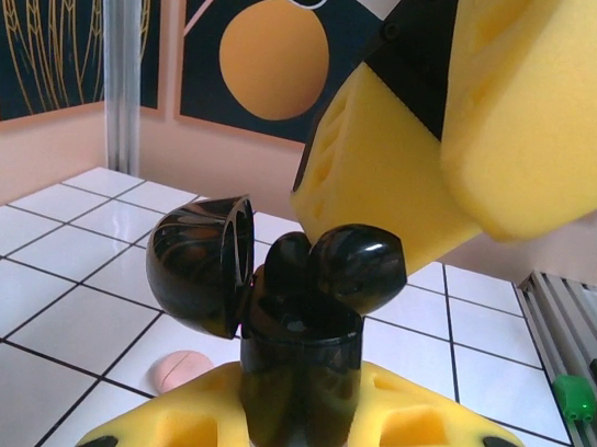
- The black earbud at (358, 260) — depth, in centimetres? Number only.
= 7.5
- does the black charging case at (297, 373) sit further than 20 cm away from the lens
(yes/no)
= No.
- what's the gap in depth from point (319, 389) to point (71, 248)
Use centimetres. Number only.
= 44.3
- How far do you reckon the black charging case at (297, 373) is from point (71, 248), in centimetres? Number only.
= 52.1
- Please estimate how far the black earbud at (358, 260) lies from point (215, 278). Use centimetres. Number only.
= 2.6
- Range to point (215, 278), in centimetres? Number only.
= 7.8
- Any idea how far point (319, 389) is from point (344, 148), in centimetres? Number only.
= 5.3
